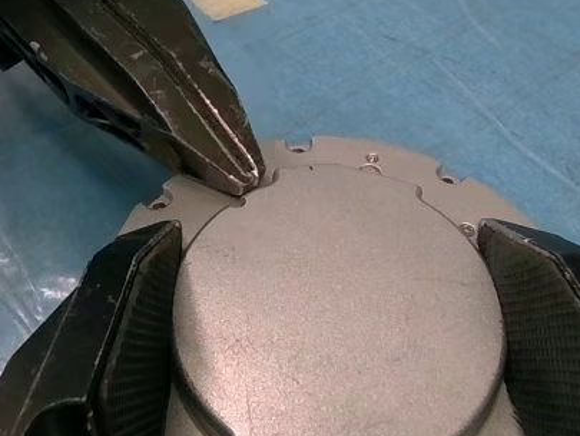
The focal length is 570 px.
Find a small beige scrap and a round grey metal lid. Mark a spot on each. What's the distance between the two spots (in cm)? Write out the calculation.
Small beige scrap: pixel (222, 5), depth: about 22.8 cm
Round grey metal lid: pixel (337, 313), depth: about 8.9 cm
Difference in the image plane: about 9.5 cm
Depth difference = 22.8 - 8.9 = 13.9 cm
Straight-line distance = sqrt(difference in the image plane^2 + depth difference^2) = sqrt(9.5^2 + 13.9^2) = 16.8 cm
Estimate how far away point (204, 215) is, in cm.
10.8
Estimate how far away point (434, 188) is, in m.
0.115
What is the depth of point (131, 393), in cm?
7.0
